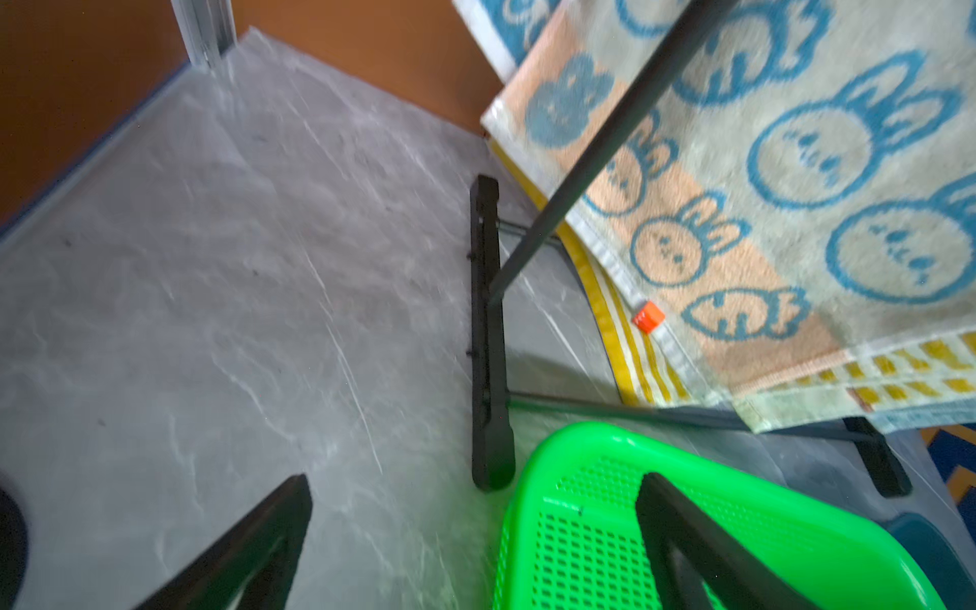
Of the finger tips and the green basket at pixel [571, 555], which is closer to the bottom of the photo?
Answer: The green basket at pixel [571, 555].
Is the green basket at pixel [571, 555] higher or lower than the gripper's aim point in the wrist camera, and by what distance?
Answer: Down: 19.8 cm.
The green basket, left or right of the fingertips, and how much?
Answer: Right: 7.2 cm.
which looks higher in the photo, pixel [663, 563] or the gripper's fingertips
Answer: The gripper's fingertips.
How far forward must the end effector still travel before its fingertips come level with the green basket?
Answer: Approximately 9.0 cm.
